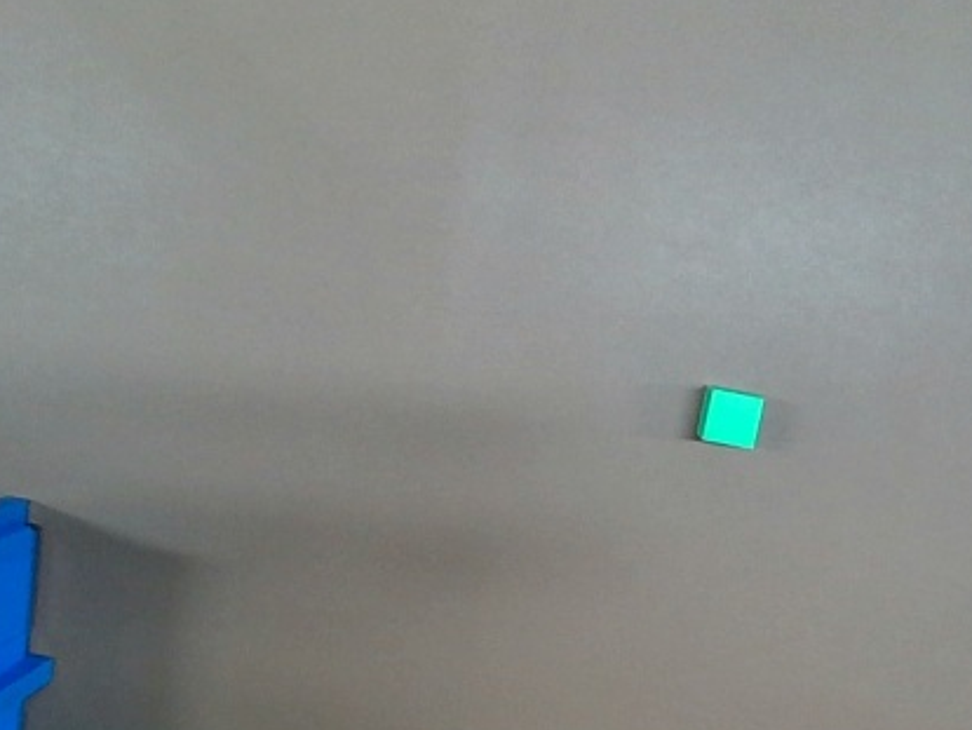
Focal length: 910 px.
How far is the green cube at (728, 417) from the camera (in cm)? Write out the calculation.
Physical size ~ 4.0 cm
Edge pixels: (700, 413), (760, 423)
Size in the image = sqrt((760 - 700)**2 + (423 - 413)**2) = 61 px
Depth = focal length * physical size / size in the image = 910 * 4.0 / 61 = 59.7 cm
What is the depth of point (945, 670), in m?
0.661
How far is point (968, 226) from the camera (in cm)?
61.3
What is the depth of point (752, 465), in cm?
64.1
